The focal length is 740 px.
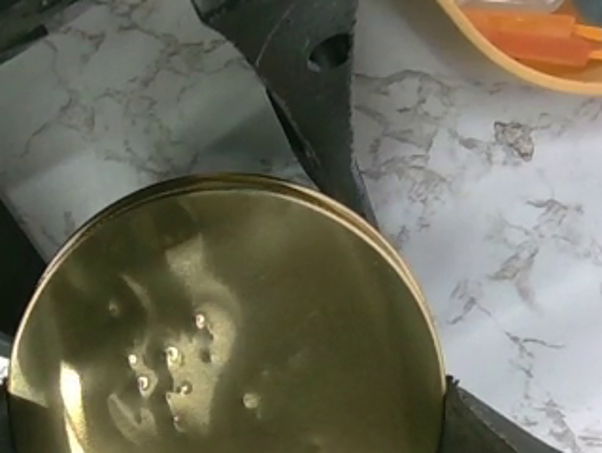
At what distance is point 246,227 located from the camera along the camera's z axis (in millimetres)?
130

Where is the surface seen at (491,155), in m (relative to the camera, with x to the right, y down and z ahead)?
(0.049, -0.018, 0.200)

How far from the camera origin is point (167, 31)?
189 mm

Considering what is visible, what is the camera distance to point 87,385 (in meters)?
0.132

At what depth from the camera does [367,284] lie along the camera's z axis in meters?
0.132

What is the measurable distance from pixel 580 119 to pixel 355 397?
106 mm

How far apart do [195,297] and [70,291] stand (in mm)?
23

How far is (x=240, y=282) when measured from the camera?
0.131m

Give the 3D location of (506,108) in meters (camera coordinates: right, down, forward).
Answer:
(0.052, -0.030, 0.197)

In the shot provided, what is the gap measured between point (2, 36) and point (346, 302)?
72mm

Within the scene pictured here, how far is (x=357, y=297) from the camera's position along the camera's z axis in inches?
5.20

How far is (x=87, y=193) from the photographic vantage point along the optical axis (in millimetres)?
197

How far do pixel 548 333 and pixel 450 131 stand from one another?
64 mm

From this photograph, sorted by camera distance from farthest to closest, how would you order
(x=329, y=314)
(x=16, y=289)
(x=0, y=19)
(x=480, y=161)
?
(x=480, y=161) > (x=16, y=289) > (x=329, y=314) > (x=0, y=19)

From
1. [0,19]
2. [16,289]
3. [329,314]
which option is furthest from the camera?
[16,289]

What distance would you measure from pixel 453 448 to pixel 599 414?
0.105m

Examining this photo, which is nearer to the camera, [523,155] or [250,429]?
[250,429]

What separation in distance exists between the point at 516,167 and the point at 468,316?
4.2cm

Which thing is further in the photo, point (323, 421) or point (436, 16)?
point (436, 16)

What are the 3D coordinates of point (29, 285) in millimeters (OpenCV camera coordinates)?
(-70, 15, 185)

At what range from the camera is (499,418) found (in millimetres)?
123

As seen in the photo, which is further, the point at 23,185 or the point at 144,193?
the point at 23,185

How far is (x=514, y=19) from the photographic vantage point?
0.561ft
